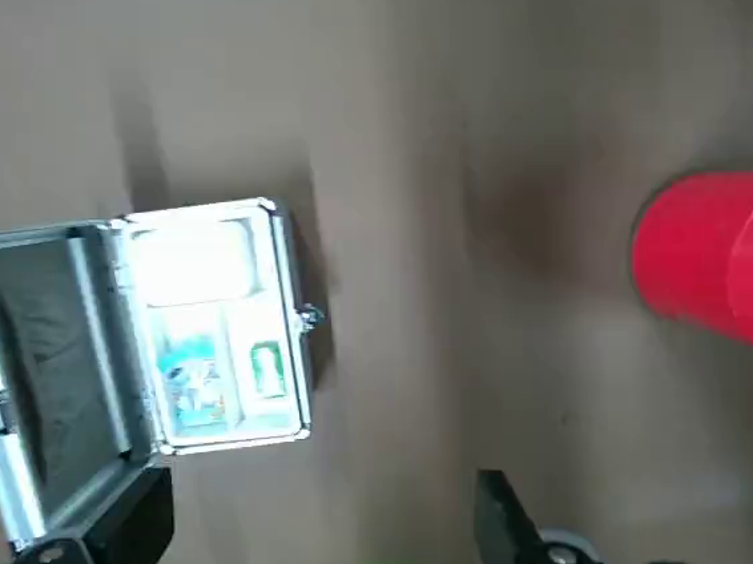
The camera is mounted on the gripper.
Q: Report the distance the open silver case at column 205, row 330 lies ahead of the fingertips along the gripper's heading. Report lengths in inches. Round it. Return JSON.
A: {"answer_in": 15}
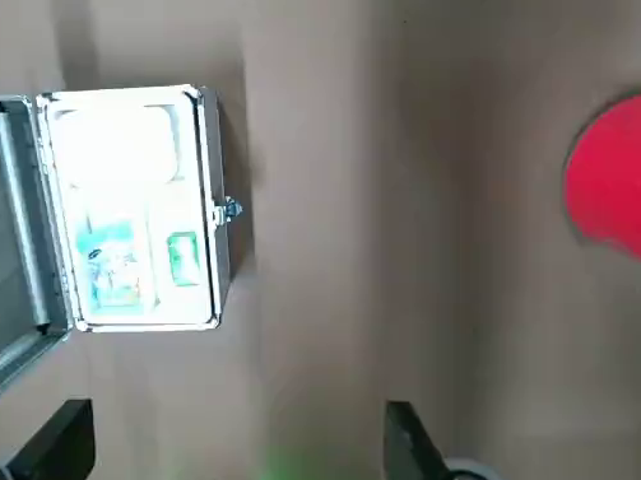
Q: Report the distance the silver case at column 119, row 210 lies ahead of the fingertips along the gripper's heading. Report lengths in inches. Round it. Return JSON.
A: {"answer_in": 15}
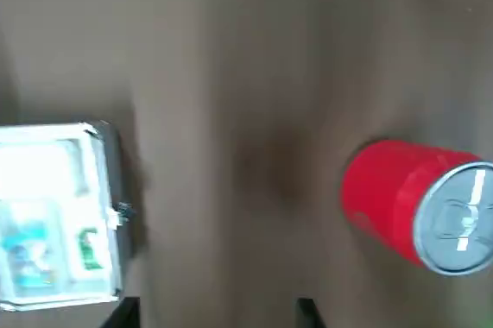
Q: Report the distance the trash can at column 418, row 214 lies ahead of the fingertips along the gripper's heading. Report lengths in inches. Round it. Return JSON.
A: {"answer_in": 12}
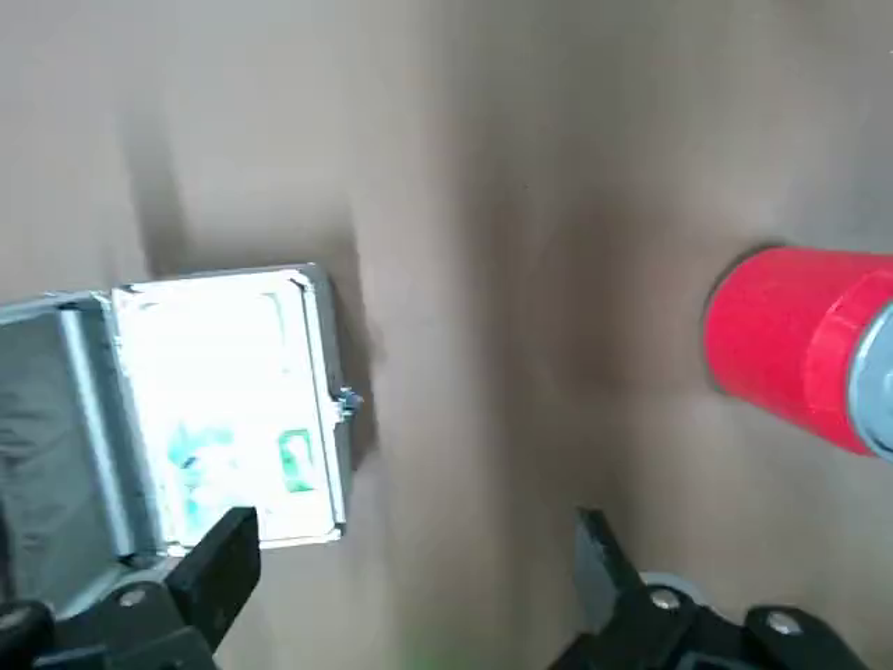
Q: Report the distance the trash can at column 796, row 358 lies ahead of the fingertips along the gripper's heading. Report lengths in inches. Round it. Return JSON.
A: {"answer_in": 13}
